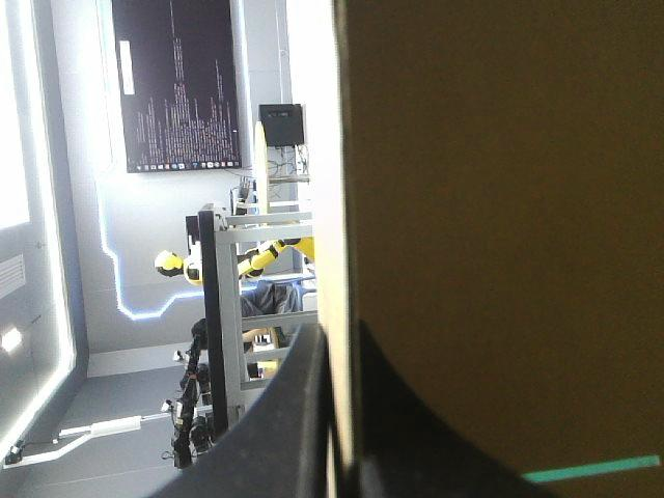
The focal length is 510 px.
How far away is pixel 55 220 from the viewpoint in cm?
514.9

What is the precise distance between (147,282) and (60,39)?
2765mm

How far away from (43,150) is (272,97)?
8.215 ft

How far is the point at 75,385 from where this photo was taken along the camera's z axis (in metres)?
5.186

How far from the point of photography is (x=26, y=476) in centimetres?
405.9

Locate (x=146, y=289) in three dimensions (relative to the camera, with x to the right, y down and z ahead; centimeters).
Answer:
(-202.6, 74.8, 577.1)

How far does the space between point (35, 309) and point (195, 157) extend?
225.5cm

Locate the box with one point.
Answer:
[497,208]

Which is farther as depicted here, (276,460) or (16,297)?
(16,297)

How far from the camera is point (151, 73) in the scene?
5747 mm

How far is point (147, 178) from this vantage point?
575.4 centimetres

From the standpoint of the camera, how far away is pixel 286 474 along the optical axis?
0.062 metres

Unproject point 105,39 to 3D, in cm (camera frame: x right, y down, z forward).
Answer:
(-240.5, -198.7, 560.2)

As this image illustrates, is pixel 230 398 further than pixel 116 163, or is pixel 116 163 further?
pixel 116 163

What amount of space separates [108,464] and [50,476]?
42.6cm

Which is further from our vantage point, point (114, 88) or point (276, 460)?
point (114, 88)

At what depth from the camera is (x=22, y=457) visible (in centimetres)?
214.2

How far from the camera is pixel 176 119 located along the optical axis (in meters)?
5.833
